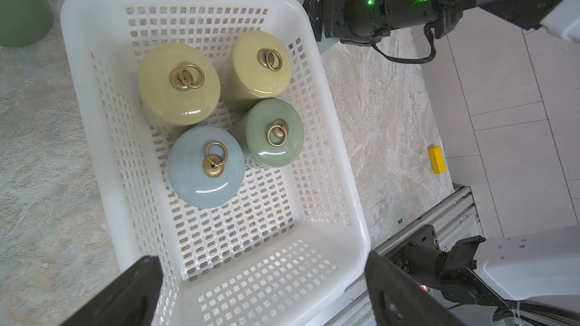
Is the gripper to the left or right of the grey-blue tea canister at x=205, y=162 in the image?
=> Right
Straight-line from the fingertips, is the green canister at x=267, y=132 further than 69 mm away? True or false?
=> True
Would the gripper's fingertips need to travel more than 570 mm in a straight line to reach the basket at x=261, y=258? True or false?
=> False
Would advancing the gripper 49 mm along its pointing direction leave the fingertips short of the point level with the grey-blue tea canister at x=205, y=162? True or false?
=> True
